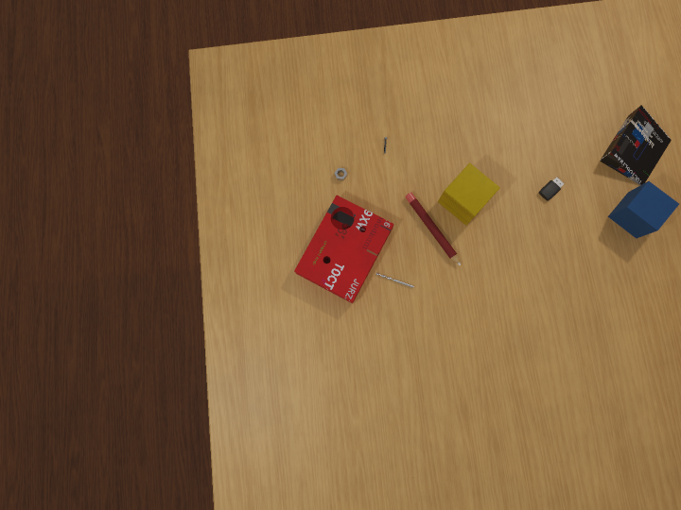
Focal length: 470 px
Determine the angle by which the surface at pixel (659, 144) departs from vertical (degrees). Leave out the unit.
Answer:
65
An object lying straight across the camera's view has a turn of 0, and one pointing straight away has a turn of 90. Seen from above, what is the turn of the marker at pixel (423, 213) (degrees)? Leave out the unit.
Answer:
56
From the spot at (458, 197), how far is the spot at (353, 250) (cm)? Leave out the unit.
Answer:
15.4
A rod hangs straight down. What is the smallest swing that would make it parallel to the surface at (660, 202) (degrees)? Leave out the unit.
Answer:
90
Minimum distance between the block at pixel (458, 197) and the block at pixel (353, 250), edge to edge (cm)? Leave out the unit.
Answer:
7.5
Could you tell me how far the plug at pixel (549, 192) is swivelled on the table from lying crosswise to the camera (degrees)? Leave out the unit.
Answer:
43
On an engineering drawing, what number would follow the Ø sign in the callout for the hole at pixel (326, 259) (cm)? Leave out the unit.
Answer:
1.1
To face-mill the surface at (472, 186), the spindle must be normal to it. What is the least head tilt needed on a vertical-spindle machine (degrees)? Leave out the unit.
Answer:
0
